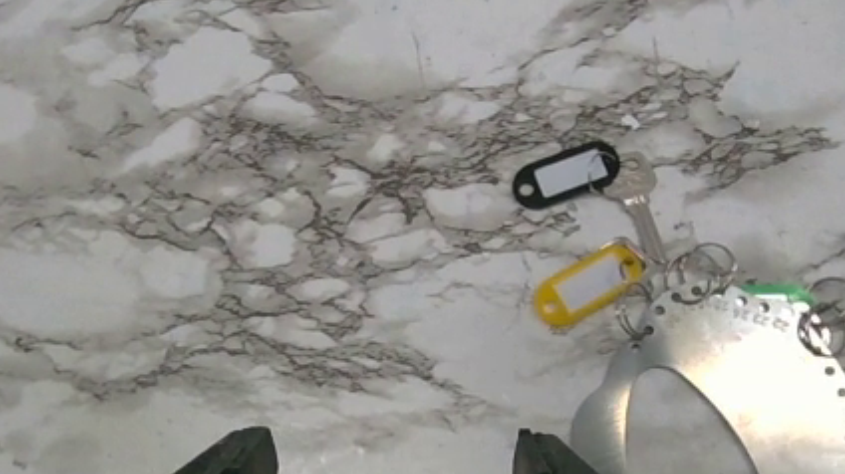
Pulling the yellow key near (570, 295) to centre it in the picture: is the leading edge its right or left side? left
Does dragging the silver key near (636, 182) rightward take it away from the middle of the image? yes
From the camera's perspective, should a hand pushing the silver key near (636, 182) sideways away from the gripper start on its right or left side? left
